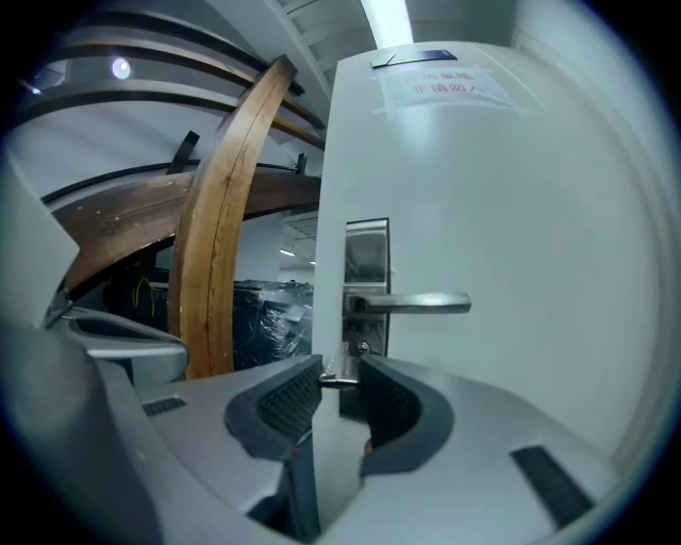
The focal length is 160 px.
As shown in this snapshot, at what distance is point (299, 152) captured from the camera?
271.6cm

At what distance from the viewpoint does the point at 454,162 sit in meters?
0.192

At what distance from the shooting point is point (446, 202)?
0.640ft

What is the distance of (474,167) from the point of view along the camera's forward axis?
179mm

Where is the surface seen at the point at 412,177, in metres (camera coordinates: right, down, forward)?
(0.110, -0.152, 0.219)

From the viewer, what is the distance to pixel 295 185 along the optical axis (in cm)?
88.5

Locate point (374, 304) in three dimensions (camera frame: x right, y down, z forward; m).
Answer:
(0.032, 0.030, 0.155)

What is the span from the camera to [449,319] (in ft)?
0.588

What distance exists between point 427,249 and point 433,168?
135mm

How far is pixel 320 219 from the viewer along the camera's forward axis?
279 millimetres

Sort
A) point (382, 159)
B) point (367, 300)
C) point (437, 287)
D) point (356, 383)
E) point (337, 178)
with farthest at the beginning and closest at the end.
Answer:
point (337, 178) → point (382, 159) → point (437, 287) → point (367, 300) → point (356, 383)

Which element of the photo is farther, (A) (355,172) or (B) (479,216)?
(A) (355,172)

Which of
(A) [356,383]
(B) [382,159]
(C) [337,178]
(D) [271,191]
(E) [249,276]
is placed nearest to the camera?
(A) [356,383]

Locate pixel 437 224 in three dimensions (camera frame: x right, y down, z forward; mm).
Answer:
(133, -69, 198)

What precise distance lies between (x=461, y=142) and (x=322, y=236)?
29.4cm

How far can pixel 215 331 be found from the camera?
0.352m

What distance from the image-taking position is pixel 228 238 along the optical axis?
1.280 ft

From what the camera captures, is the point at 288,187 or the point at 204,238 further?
the point at 288,187

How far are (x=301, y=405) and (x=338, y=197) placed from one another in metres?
0.286

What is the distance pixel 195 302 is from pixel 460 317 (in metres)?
0.521

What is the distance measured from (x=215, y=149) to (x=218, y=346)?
0.547 metres

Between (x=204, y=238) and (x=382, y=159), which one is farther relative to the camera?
(x=204, y=238)

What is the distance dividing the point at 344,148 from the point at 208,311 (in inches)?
19.61
